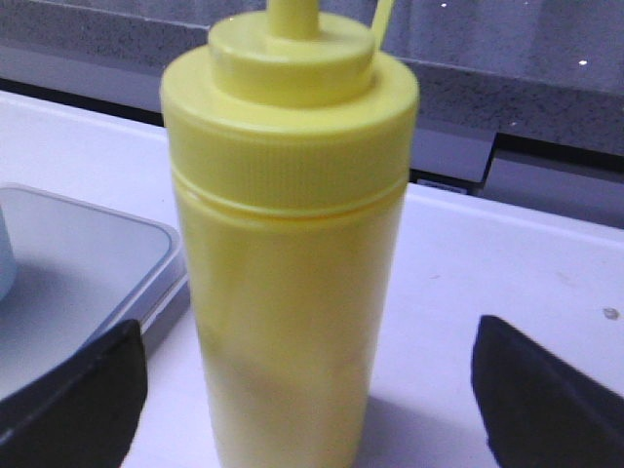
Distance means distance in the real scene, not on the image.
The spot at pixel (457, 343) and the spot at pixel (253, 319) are 17cm apart.
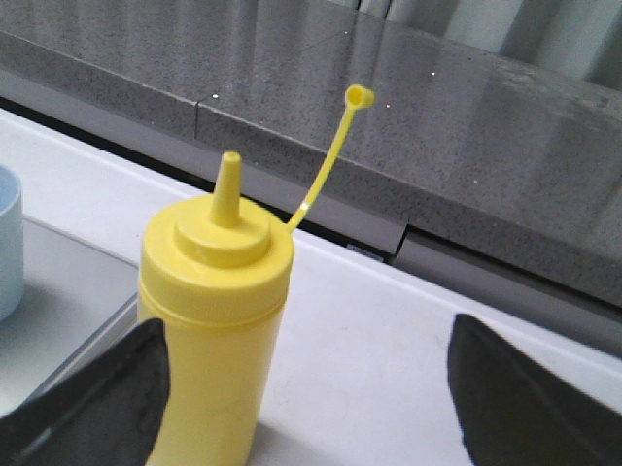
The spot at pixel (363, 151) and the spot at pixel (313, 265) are 11cm apart.
